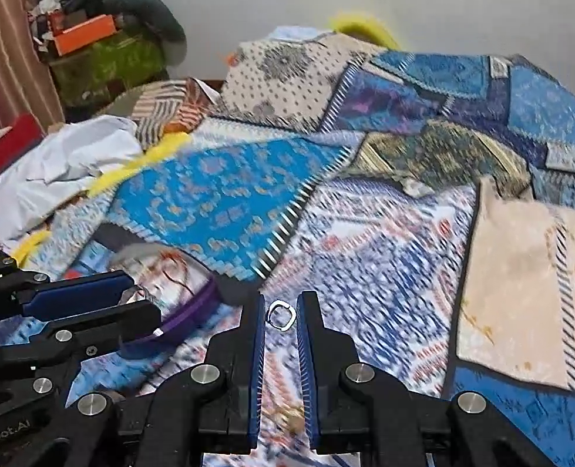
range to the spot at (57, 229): 0.404 m
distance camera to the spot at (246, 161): 0.445 m
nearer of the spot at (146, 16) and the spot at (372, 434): The spot at (372, 434)
